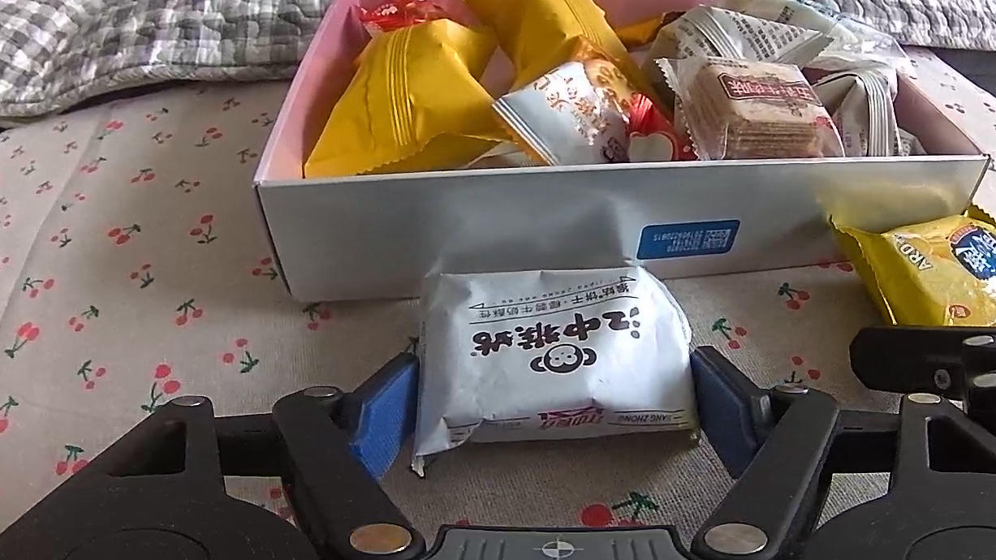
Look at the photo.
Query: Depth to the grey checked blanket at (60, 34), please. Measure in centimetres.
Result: about 33.3 centimetres
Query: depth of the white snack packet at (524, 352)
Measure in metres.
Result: about 0.135 metres
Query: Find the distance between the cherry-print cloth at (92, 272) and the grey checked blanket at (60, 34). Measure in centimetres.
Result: about 29.4 centimetres
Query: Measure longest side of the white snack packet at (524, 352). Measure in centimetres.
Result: about 6.3 centimetres
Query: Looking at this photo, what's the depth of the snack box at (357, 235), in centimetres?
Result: about 16.7 centimetres
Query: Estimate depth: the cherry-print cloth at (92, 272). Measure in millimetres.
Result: about 190 millimetres
